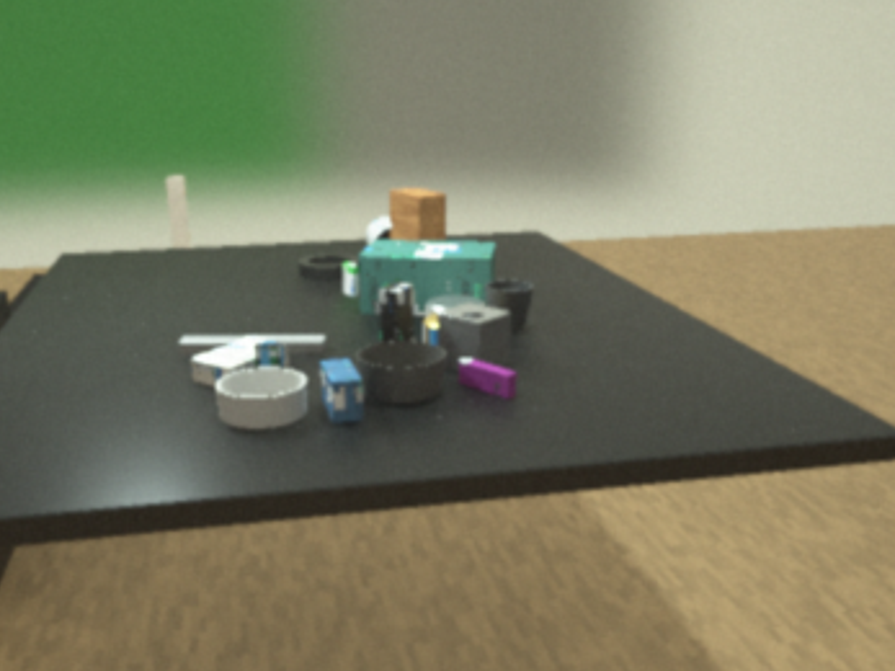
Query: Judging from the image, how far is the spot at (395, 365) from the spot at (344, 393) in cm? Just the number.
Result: 15.9
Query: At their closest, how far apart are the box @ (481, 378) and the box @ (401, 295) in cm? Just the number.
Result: 10.1
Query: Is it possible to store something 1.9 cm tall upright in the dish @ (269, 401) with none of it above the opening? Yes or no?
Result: yes
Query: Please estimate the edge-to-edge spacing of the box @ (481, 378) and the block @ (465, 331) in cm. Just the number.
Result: 1.9
